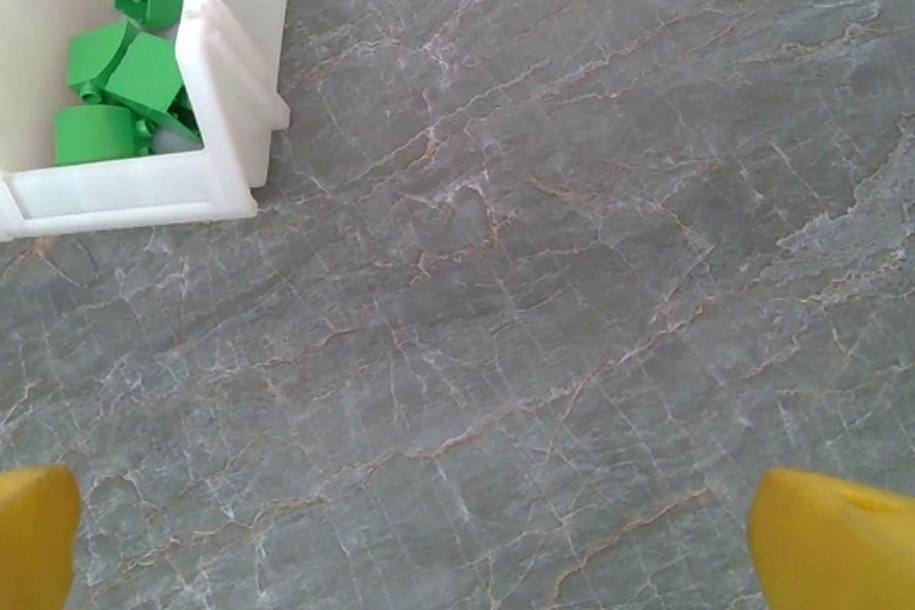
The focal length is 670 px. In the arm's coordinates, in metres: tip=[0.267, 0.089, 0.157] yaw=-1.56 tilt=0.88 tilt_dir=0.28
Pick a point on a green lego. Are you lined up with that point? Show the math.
Green lego: at (97, 50)
Where the gripper would land, going straight down: (546, 510)
Error right in the image ≈ -0.185 m
Error up in the image ≈ 0.198 m
Image right, in the arm's axes = (cos(yaw), sin(yaw)) = (cos(-1.56), sin(-1.56)) = (0.011, -1.000)
Image up, in the arm's axes = (-sin(yaw), cos(yaw)) = (1.000, 0.011)
Move = error right × image right + error up × image up = -0.185 × (0.011, -1.000) + 0.198 × (1.000, 0.011) = (0.196, 0.187) m
Goal = tip + move = (0.267, 0.089) + (0.196, 0.187) = (0.463, 0.276) m
Length of the move = √(0.196² + 0.187²) = 0.271 m
Lined up (within 0.02 m)? 0.271 ≥ 0.02, so no
